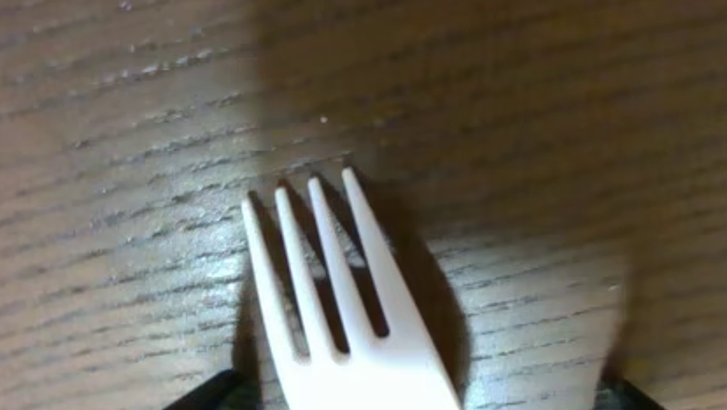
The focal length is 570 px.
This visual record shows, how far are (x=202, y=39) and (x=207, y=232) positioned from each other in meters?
0.028

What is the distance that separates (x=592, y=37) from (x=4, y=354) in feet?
0.349

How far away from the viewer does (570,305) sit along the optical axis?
84 millimetres

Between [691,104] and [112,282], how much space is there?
0.088 m

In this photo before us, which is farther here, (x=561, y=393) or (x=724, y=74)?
(x=561, y=393)

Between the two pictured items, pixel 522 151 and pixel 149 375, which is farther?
pixel 149 375

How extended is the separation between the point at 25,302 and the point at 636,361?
0.325 feet

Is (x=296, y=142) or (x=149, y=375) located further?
(x=149, y=375)

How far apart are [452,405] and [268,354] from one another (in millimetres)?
32

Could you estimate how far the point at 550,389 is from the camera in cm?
9.1

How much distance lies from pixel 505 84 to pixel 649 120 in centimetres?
2.0

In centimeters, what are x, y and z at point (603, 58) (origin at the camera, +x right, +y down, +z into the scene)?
(3.0, -1.8, 6.9)

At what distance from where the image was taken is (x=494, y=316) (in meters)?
0.086

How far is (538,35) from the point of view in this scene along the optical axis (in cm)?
6.9

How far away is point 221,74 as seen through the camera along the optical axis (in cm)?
7.7

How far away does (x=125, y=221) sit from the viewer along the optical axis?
3.47 inches

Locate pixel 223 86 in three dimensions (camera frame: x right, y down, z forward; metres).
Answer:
(-0.018, -0.016, 0.077)

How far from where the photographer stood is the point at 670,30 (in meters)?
0.066

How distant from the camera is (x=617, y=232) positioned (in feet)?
0.256

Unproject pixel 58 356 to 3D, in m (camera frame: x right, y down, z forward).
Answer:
(-0.051, 0.026, 0.101)

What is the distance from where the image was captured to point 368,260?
81 millimetres
